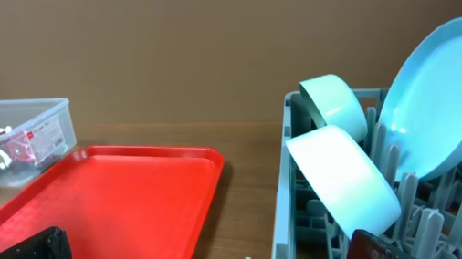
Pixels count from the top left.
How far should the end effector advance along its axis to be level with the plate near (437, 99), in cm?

roughly 26.0 centimeters

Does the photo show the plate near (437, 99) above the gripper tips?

yes

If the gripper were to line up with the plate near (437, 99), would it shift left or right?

right

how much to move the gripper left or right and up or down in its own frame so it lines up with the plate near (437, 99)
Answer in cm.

27.0 centimeters to the right and 3.5 centimeters down

